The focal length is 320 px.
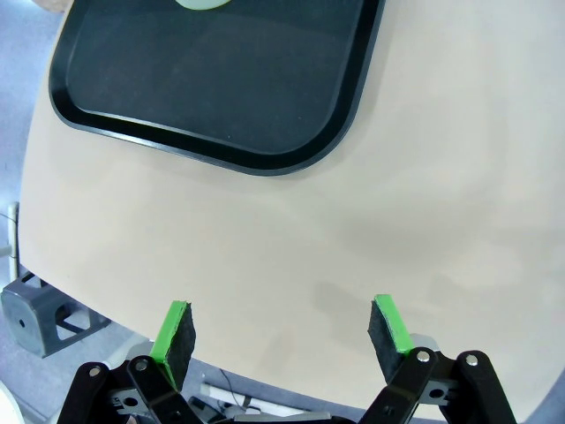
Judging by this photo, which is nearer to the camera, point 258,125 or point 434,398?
point 434,398

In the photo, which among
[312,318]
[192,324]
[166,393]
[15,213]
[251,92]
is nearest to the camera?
[166,393]

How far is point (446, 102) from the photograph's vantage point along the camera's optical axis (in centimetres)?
19.4

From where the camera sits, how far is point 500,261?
20.4 cm

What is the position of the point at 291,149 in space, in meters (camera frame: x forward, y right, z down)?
(0.210, 0.007, -0.045)

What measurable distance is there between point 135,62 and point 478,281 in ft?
1.035

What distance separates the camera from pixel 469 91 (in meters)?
0.190

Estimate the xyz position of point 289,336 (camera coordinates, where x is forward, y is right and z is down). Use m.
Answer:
(0.234, 0.006, 0.091)

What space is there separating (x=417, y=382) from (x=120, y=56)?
0.281 meters

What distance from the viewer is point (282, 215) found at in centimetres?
22.0

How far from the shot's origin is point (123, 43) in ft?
0.697

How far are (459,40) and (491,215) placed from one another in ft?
0.436

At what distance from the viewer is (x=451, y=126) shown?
0.196 metres

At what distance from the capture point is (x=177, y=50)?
0.209 m

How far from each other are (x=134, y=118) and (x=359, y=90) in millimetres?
165

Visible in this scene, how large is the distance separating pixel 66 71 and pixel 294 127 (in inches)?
8.51

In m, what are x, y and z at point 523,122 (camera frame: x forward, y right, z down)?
(0.187, 0.184, -0.073)

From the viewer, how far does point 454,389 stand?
8.3cm

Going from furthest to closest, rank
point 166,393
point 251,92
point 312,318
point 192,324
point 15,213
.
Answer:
point 15,213
point 312,318
point 251,92
point 192,324
point 166,393

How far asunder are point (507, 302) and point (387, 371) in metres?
0.180

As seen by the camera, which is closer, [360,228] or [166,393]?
[166,393]

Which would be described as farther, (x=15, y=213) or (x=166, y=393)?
(x=15, y=213)

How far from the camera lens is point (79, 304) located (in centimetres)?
122.1
